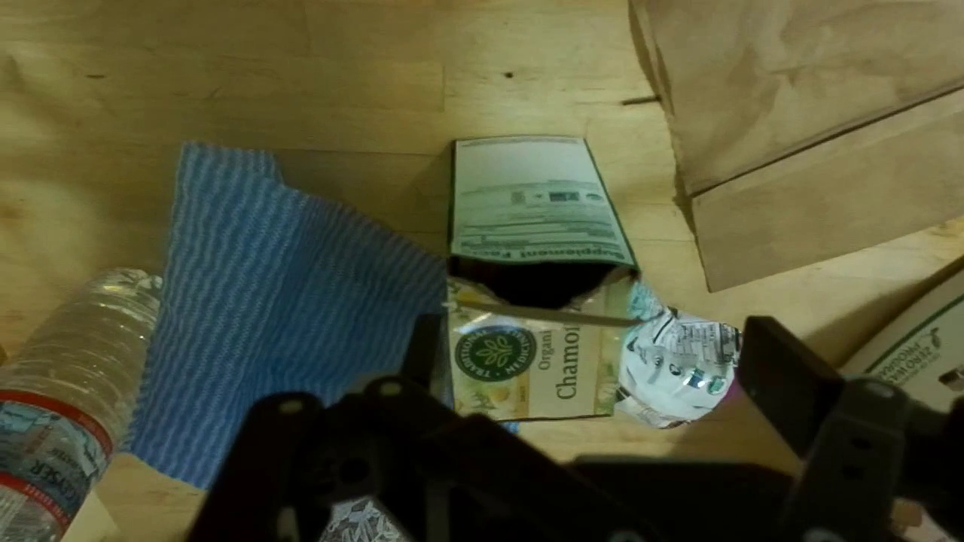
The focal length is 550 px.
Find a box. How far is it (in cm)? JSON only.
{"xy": [544, 269], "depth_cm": 19.2}
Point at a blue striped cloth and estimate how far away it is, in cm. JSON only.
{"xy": [299, 287], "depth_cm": 30.0}
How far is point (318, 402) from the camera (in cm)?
11.1
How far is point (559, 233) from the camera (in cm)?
20.2
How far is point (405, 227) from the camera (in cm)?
30.7
